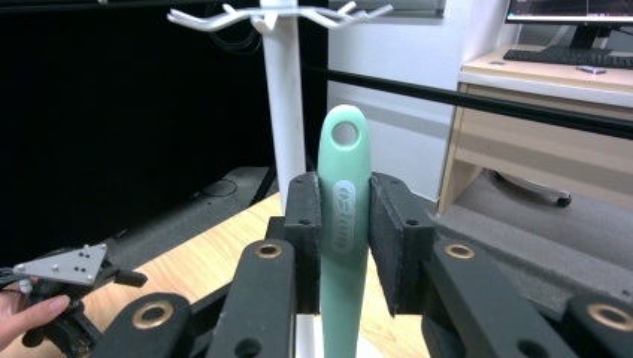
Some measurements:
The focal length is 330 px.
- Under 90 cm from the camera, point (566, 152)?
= Nope
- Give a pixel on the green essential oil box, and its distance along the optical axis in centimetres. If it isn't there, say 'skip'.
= skip
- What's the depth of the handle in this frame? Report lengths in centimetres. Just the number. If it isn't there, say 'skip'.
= 11
